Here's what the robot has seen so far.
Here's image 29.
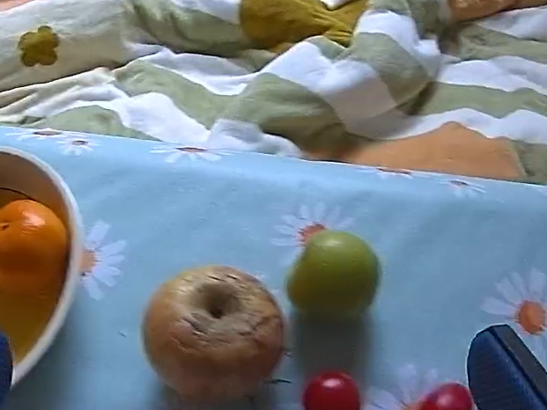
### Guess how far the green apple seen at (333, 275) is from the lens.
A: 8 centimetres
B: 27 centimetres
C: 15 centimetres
B

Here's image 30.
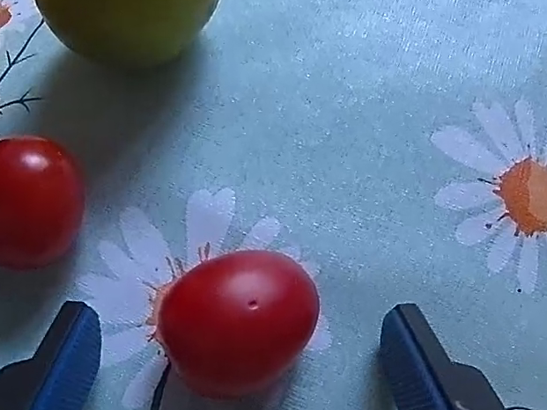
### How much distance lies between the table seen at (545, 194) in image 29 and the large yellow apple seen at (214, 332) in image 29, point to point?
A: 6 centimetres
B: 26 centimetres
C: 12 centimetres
B

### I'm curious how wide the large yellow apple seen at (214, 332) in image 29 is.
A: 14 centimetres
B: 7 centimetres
B

